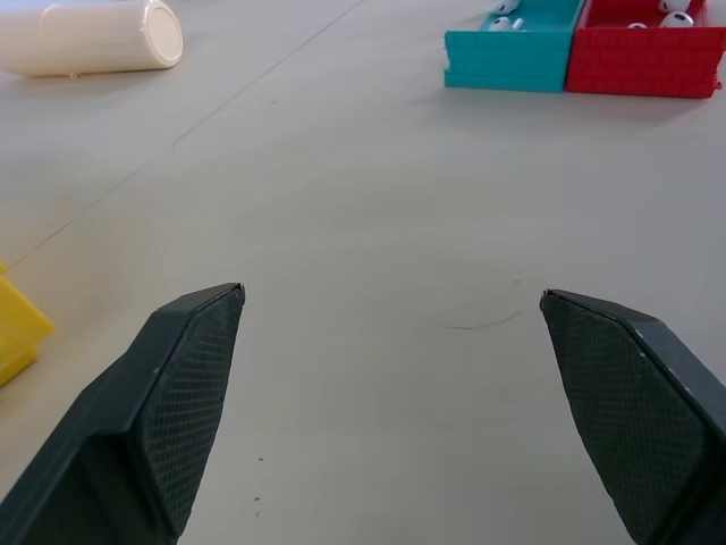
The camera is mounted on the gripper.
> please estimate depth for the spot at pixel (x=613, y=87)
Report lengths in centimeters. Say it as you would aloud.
Twenty-seven centimetres.
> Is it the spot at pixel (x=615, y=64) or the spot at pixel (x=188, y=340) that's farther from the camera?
The spot at pixel (x=615, y=64).
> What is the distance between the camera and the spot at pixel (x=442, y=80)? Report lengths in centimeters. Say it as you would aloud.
Thirty-two centimetres.
